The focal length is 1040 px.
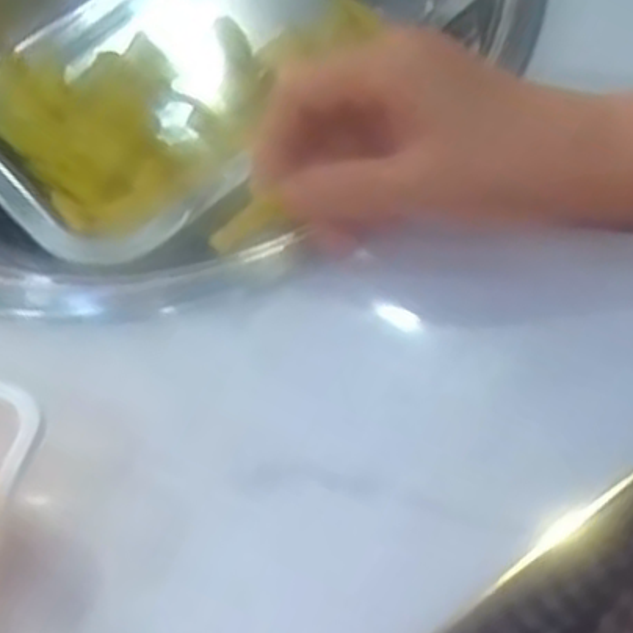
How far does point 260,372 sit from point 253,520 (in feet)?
0.20

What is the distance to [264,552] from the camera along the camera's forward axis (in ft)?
1.32

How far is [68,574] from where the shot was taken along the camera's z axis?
405 millimetres

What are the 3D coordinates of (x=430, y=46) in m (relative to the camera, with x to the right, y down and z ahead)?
(0.043, -0.102, 0.397)

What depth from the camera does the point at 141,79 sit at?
554 millimetres

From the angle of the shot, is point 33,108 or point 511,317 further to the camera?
point 33,108

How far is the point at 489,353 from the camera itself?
420 millimetres

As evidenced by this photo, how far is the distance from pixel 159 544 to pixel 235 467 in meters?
0.04

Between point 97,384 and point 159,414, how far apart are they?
0.093ft

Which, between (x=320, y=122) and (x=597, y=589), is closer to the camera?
(x=320, y=122)

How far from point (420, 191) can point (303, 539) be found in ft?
0.47

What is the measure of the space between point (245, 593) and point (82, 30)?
337mm

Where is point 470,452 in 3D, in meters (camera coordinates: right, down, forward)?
(0.061, 0.053, 0.403)

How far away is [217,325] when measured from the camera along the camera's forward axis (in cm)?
43.6

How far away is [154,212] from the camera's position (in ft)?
1.63

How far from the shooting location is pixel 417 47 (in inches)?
15.61

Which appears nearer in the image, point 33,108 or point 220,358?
point 220,358

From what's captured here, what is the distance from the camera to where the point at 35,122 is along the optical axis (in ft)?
1.78

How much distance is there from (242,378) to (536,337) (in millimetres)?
121

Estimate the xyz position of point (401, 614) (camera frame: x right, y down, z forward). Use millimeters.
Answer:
(32, 112, 385)

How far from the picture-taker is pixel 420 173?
40.5 cm
